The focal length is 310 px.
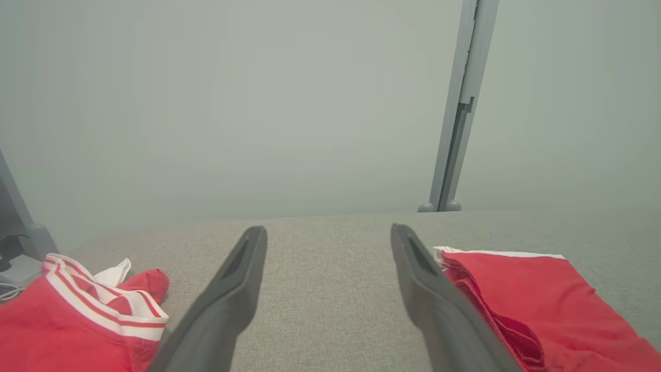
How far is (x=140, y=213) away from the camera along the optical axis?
0.73 meters

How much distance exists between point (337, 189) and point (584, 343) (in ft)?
1.95

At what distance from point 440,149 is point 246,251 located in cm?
73.8

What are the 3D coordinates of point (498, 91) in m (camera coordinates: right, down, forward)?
(0.378, -0.213, 0.714)

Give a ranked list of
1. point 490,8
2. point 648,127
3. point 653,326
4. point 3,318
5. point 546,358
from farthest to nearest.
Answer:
point 648,127, point 490,8, point 653,326, point 3,318, point 546,358

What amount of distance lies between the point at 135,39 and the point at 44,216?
46.9cm

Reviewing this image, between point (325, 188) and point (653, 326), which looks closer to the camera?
point (653, 326)

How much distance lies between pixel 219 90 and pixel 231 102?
0.03m

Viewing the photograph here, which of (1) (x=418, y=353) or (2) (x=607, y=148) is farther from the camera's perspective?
(2) (x=607, y=148)

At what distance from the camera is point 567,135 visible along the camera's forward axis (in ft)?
2.51

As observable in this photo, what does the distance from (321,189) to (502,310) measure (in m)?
0.56

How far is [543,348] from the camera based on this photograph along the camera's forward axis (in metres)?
0.18

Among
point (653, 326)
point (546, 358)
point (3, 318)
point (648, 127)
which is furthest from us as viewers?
point (648, 127)

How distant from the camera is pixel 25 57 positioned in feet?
1.90

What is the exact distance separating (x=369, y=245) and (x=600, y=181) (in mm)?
807

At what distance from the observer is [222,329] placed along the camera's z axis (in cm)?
6.7

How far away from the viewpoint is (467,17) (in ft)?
2.13

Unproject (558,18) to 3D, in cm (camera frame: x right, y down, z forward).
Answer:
(47.5, -35.1, 65.6)

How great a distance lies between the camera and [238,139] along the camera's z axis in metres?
0.69

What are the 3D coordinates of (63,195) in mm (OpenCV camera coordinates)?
(-600, 20, 692)

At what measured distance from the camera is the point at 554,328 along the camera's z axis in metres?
0.21

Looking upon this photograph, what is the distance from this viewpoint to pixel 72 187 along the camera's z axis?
68.7cm
